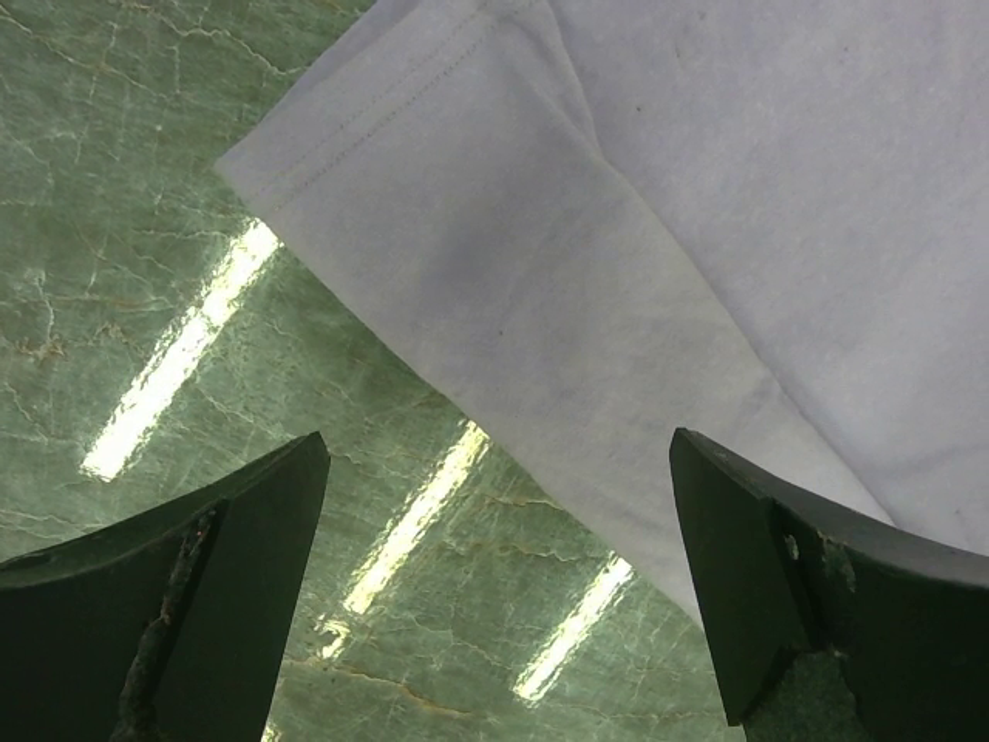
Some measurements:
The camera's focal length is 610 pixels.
Input: Which way is the cloth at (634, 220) from the gripper, left or right?
Output: Right
Input: How much further along its pointing direction must the tool tip go to reach the level of the cloth (centimetres)?
Output: Approximately 9.6 cm
